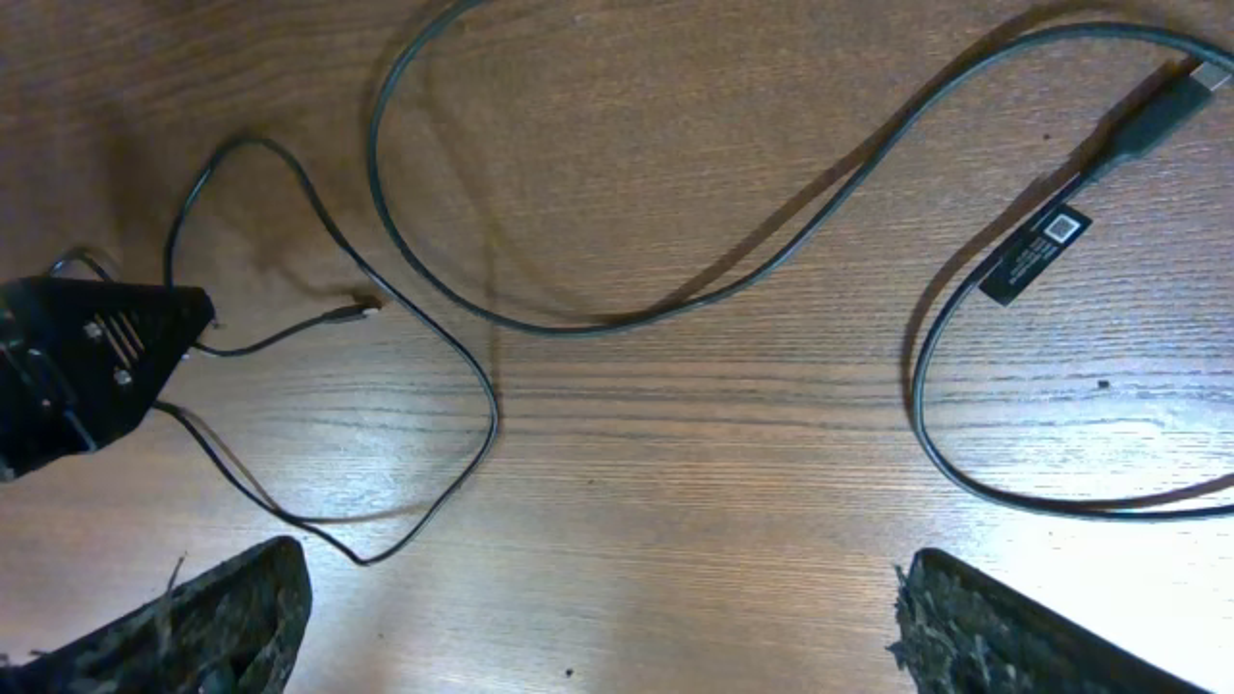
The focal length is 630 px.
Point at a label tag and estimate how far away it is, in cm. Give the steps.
Position in the image: (1038, 241)
Edges: (1014, 233), (1046, 265)
Span in pixels = √((1046 − 1014)² + (265 − 233)²) = 45 px
Real span ≈ 1.5 cm
Distance = focal length × real span ÷ span in pixels = 630 × 1.5 ÷ 45 = 21.0 cm
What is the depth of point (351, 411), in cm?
32.8
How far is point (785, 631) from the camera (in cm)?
29.7
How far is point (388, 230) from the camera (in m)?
0.282
